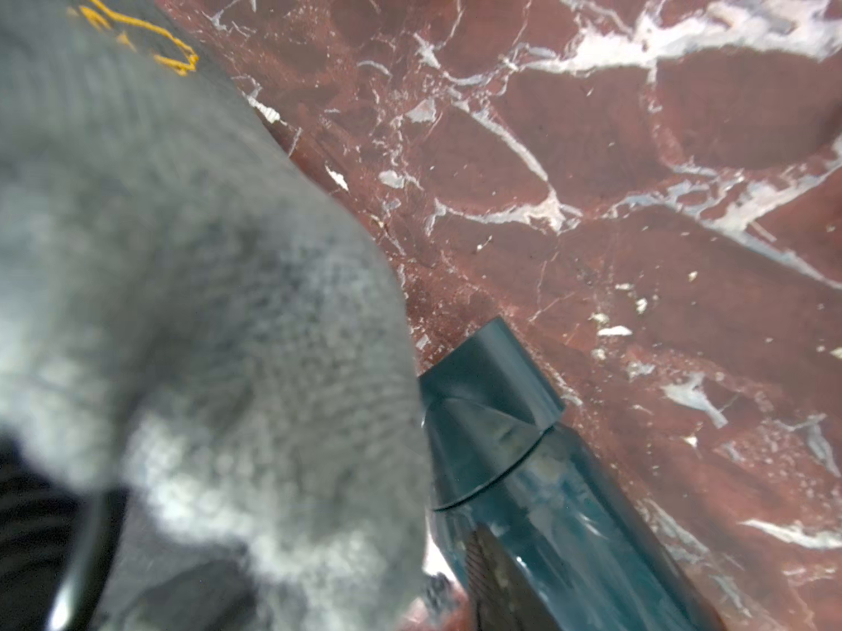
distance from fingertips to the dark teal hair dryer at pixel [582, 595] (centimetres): 6.6
